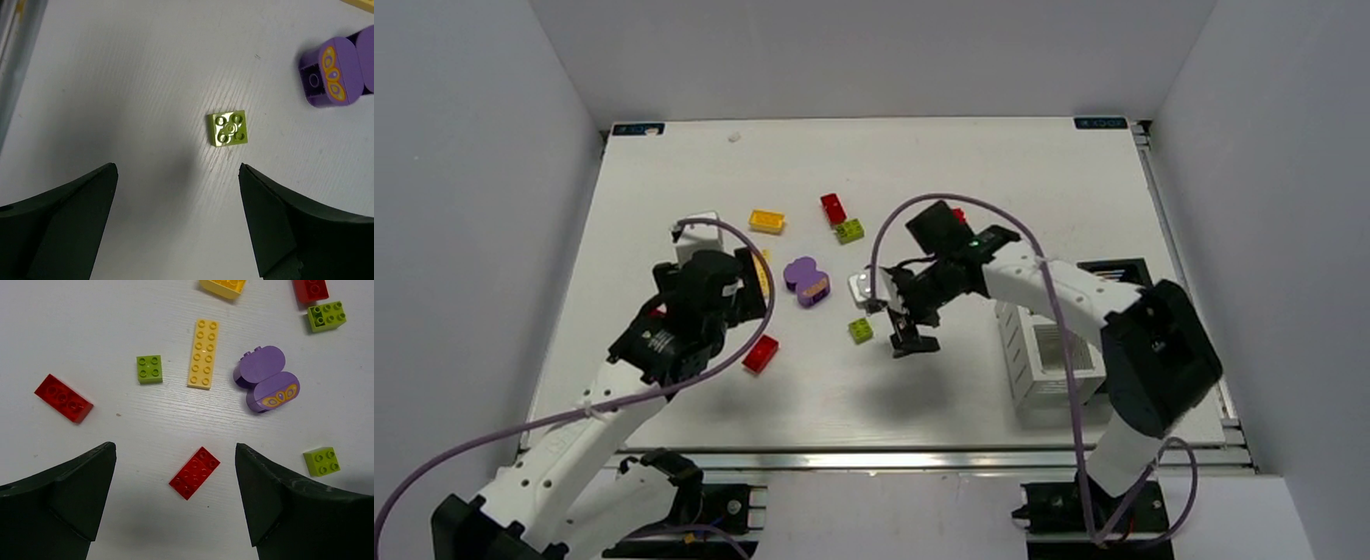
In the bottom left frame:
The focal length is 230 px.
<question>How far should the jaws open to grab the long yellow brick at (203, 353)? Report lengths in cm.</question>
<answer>3.1 centimetres</answer>
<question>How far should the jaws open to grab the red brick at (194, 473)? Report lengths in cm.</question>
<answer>3.2 centimetres</answer>
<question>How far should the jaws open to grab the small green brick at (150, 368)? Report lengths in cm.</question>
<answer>3.1 centimetres</answer>
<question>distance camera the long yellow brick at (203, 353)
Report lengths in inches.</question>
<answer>12.4 inches</answer>
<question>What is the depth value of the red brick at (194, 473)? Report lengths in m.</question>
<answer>0.287 metres</answer>
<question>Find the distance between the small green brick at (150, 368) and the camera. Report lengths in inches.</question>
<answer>11.7 inches</answer>
